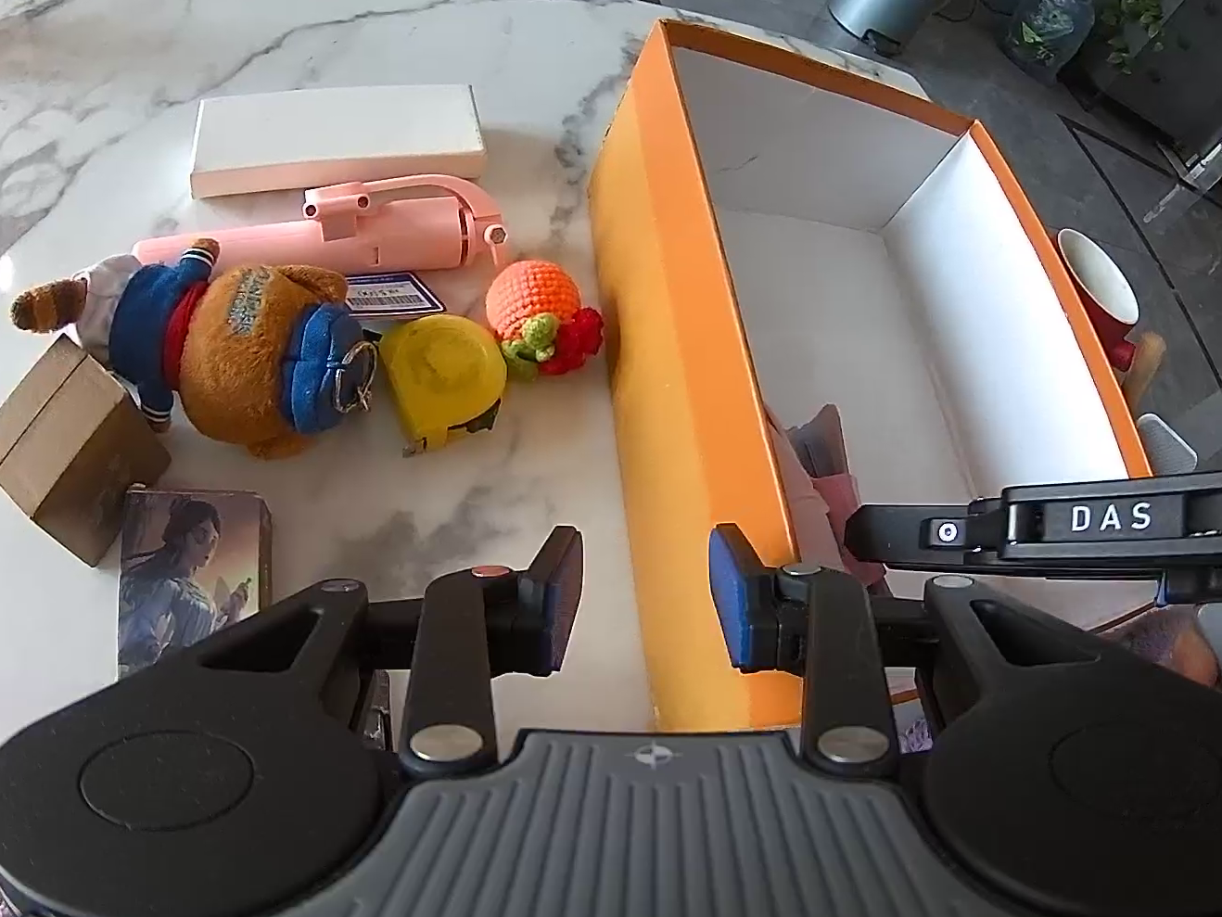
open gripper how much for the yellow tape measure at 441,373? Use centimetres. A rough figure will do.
5 cm
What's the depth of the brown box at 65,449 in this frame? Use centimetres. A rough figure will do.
17 cm
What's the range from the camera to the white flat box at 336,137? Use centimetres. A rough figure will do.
31 cm
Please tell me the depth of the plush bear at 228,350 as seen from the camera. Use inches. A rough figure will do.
8 in
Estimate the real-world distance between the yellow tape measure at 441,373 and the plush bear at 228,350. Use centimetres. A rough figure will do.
9 cm
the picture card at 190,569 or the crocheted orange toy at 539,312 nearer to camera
the picture card
